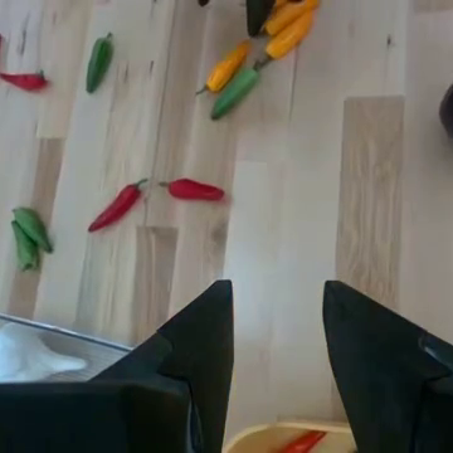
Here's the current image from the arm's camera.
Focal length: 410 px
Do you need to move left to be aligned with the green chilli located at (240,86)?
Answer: Yes
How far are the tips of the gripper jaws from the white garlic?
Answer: Approximately 27.8 cm
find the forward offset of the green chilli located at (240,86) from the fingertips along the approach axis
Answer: Approximately 27.2 cm
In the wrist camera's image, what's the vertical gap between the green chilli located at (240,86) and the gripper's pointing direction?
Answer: Up 5.3 cm
